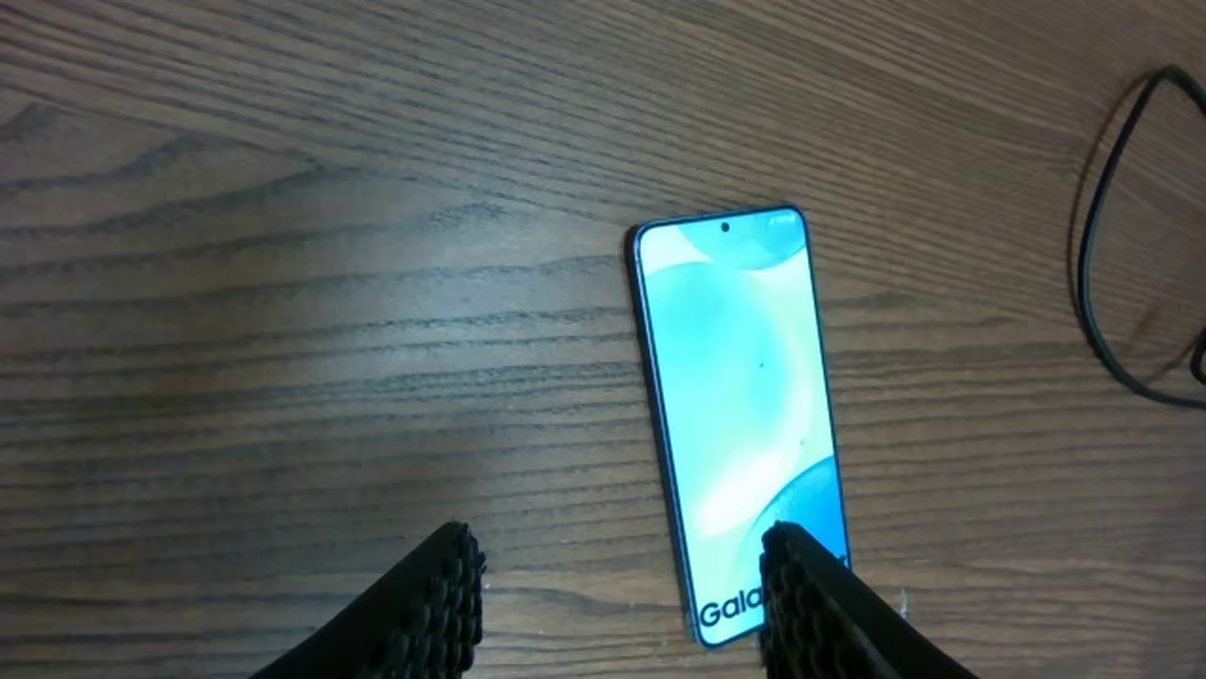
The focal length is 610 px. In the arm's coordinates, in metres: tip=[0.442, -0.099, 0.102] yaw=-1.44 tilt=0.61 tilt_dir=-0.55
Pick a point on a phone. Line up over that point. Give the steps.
Phone: at (718, 264)
Spot straight below the gripper: (459, 445)
Offset right in the picture ≈ 0.091 m
Offset up in the picture ≈ 0.062 m
Picture right, in the arm's axes = (cos(yaw), sin(yaw)) = (cos(-1.44), sin(-1.44)) = (0.130, -0.991)
Picture up, in the arm's axes = (-sin(yaw), cos(yaw)) = (0.991, 0.130)
Move = offset right × picture right + offset up × picture up = 0.091 × (0.130, -0.991) + 0.062 × (0.991, 0.130) = (0.073, -0.082) m
New position = tip + move = (0.442, -0.099) + (0.073, -0.082) = (0.515, -0.181) m
Length of the move = √(0.073² + (-0.082)²) = 0.110 m
Already lined up (within 0.02 m)? 0.110 ≥ 0.02, so no
